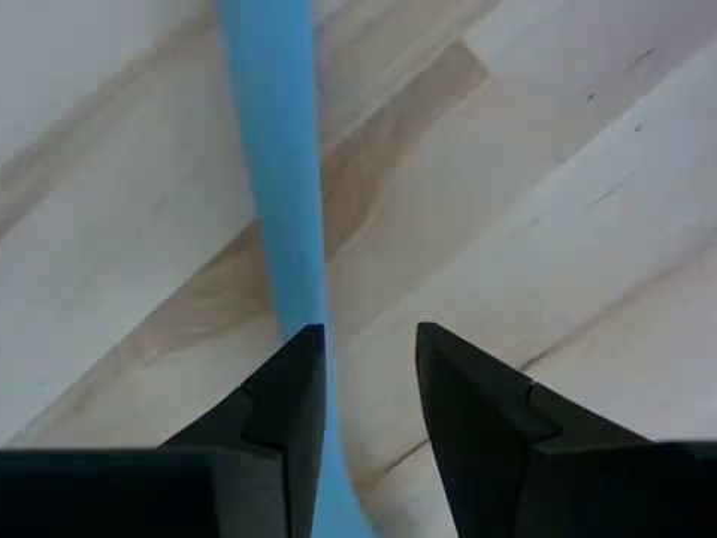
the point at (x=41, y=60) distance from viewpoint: 12.6 cm
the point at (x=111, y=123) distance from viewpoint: 13.0 cm
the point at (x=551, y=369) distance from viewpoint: 14.5 cm
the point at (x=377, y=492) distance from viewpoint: 14.9 cm
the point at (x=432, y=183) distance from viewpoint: 13.5 cm
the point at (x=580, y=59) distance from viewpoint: 13.1 cm
